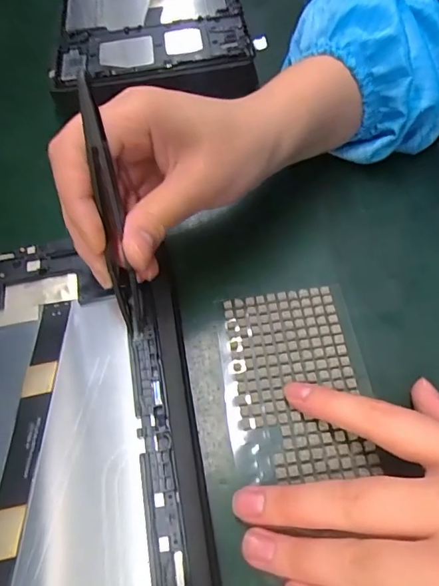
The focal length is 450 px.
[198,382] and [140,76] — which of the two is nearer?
[198,382]

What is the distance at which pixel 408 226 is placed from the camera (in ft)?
0.876

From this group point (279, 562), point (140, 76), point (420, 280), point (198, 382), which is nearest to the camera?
point (279, 562)

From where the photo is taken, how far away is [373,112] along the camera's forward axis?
266 mm

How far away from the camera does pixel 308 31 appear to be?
279 millimetres

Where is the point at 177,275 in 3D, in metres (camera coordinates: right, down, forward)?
(-0.024, -0.010, 0.254)

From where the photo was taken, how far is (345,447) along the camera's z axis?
20.1cm

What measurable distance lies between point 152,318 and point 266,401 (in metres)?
0.068

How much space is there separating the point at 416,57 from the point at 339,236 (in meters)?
0.109

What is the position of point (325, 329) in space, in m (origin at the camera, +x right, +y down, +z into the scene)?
(0.055, 0.019, 0.232)

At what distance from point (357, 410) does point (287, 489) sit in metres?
0.044

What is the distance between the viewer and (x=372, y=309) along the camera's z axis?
0.789ft

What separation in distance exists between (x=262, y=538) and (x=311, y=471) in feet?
0.115

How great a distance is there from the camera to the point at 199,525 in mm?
173

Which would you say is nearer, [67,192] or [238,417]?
[67,192]

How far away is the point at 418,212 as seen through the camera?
10.72 inches

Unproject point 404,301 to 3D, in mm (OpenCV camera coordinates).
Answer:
(100, 4, 243)

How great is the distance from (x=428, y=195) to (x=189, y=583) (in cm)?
24.8

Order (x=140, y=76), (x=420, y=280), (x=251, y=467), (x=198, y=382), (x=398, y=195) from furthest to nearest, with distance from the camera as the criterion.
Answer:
(x=140, y=76), (x=398, y=195), (x=420, y=280), (x=198, y=382), (x=251, y=467)

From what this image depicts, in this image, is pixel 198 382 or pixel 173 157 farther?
pixel 198 382

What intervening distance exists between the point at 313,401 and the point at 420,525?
0.211ft

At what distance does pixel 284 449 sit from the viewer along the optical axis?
0.669ft

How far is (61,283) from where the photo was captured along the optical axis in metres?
0.233
